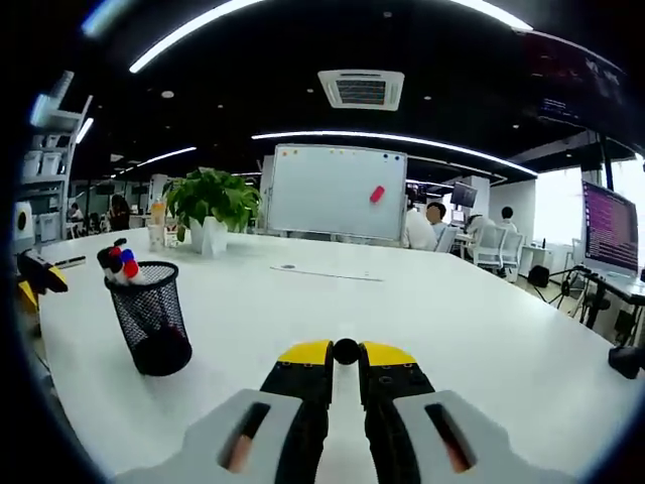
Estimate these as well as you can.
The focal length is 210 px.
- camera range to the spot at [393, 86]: 189.8 centimeters.
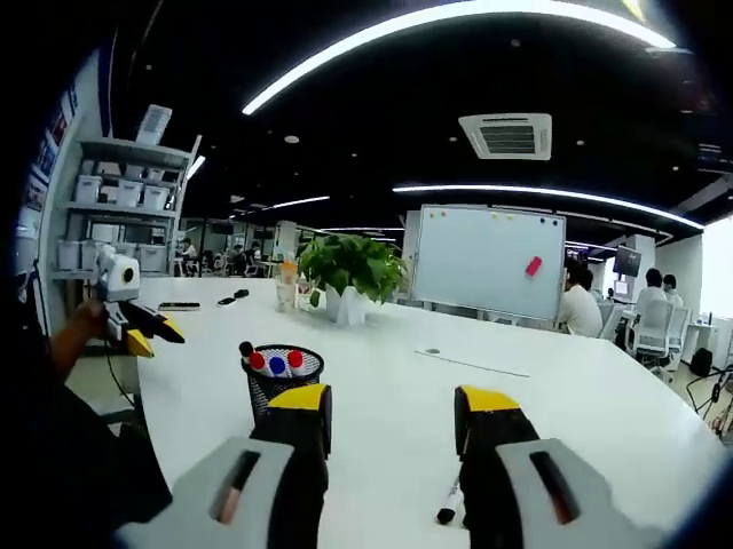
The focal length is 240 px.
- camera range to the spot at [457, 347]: 65.0 centimeters.
